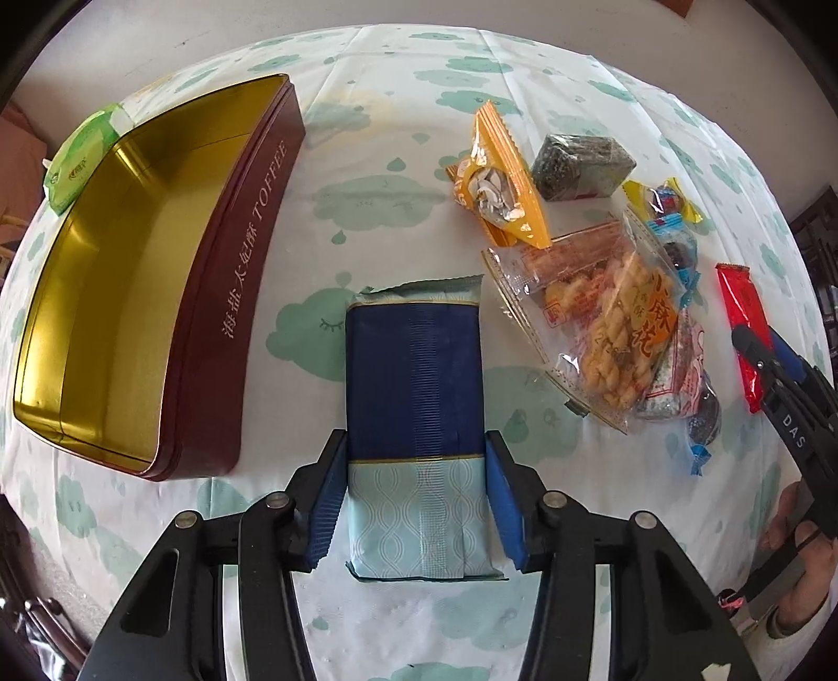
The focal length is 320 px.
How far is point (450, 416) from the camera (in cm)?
11.4
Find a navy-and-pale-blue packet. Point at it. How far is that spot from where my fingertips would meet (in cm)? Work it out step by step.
Where the fingertips would meet: at (416, 440), depth: about 13.1 cm
Navy-and-pale-blue packet: at (414, 370), depth: about 11.8 cm
Forward = object depth - fingertip depth = 11.8 - 13.1 = -1.3 cm
Right of the fingertips: about -0.1 cm
Down from the fingertips: about -3.0 cm
Total distance = sqrt(forward^2 + right^2 + down^2) = sqrt((-1.3)^2 + (-0.1)^2 + (-3.0)^2) = 3.3 cm
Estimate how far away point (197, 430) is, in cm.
9.2
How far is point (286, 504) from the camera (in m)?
0.07
